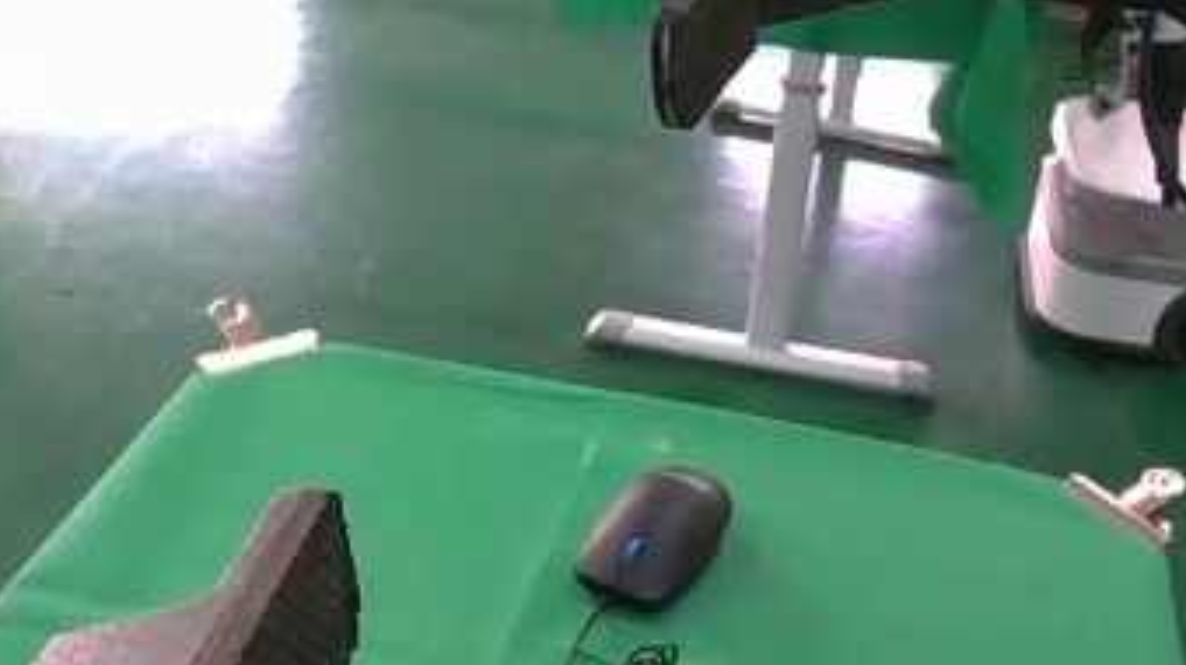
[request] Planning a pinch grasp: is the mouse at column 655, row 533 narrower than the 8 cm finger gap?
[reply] yes
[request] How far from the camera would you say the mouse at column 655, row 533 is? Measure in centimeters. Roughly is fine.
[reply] about 77 cm
